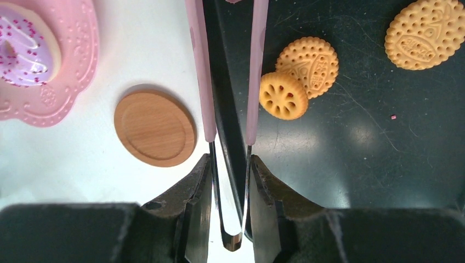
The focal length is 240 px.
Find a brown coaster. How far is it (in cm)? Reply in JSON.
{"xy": [154, 123], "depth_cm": 24.0}
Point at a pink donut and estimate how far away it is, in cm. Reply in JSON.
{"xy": [29, 49], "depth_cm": 19.3}
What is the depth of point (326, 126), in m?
0.21
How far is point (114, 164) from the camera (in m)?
0.28
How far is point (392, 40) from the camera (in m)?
0.17
